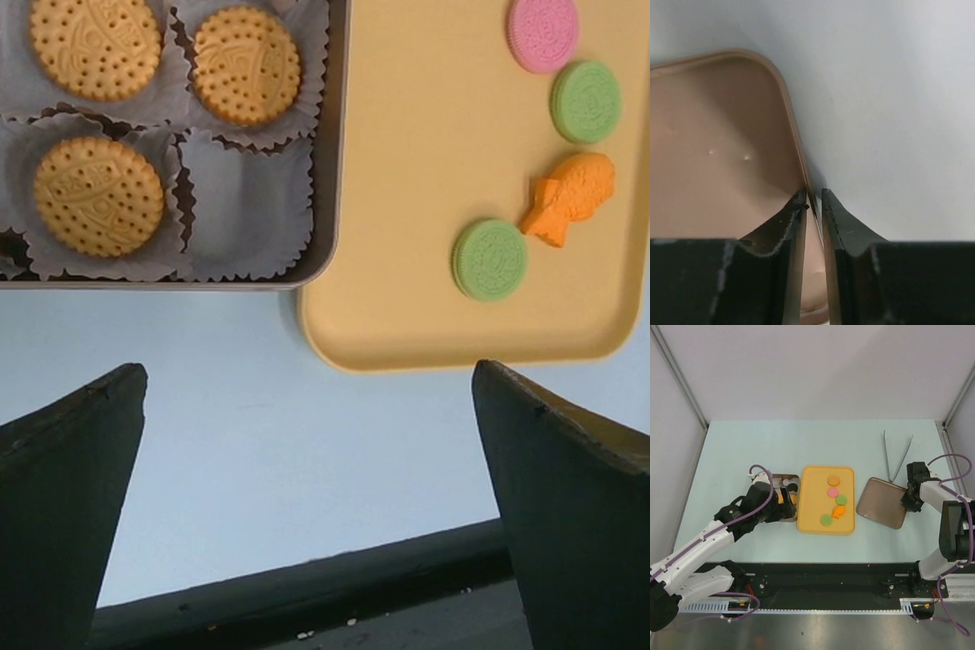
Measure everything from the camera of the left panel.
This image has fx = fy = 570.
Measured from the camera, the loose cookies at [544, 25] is twenty-nine centimetres away.
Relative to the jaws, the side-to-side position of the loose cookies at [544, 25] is twelve centimetres to the right.
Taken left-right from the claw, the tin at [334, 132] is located one centimetre to the right.
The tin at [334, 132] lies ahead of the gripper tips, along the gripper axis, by eleven centimetres.
